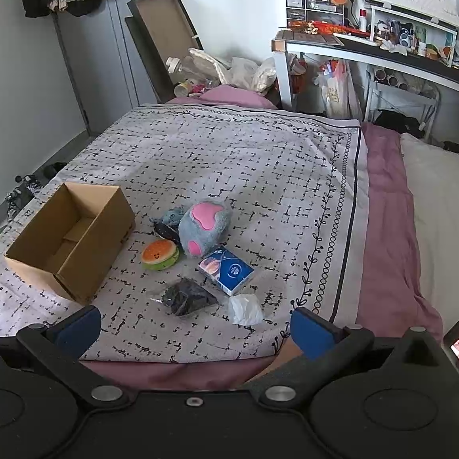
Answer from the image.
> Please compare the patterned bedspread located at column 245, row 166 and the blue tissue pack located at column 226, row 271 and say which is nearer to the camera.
The blue tissue pack.
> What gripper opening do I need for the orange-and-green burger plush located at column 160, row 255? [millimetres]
61 millimetres.
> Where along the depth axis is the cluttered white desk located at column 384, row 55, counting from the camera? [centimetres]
61.1 centimetres.
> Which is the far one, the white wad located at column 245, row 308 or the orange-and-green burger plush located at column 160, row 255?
The orange-and-green burger plush.
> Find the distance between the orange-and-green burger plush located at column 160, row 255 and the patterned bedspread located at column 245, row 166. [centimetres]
30.3 centimetres.
